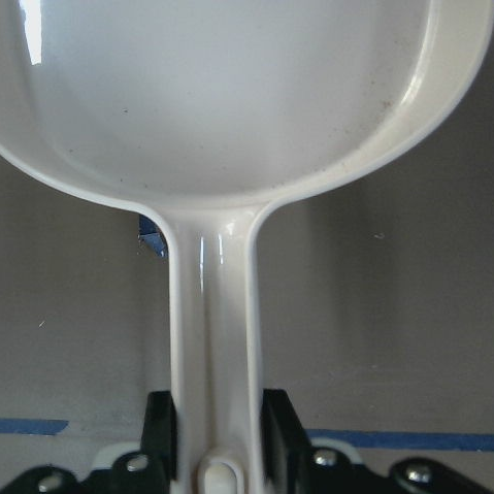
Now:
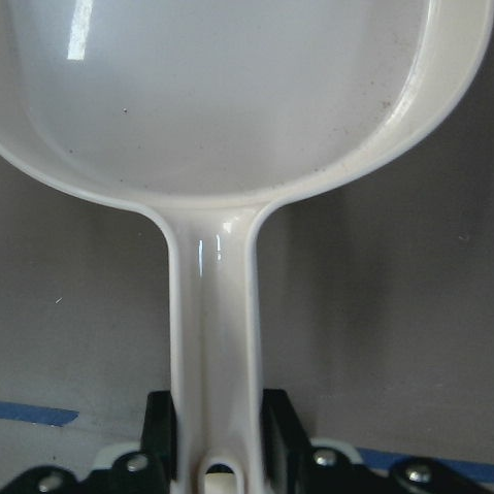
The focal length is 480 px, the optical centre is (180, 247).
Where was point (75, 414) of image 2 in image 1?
[66, 422]
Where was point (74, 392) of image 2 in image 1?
[64, 403]
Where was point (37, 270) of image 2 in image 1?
[22, 298]
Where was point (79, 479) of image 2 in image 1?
on the gripper
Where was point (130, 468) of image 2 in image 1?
on the gripper
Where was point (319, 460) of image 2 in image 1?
on the gripper
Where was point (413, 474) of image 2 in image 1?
on the gripper
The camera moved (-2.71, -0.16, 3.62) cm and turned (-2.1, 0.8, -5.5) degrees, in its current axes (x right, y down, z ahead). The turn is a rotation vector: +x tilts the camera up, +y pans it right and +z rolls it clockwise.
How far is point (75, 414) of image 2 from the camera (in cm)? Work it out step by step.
In image 1: (66, 422)
Lens distortion: small
Corrected for the turn = (66, 422) rotated by (2.1, -0.8, 5.5) degrees = (45, 391)
Disparity in x = 45 - 75 = -30 px
Pixels from centre = 45 - 180 = -135 px
Depth = (focal length * move right - pixels from centre * move ahead) / disparity = (480 * (-2.71) - (-135) * 3.62) / (-30) = (-1300.8 - (-488.7)) / (-30) = -812.1 / (-30) = 27.1 cm
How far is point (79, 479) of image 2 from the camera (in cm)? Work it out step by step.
In image 1: it moves with the camera, so can't triangulate
Depth ~ 27.0 cm
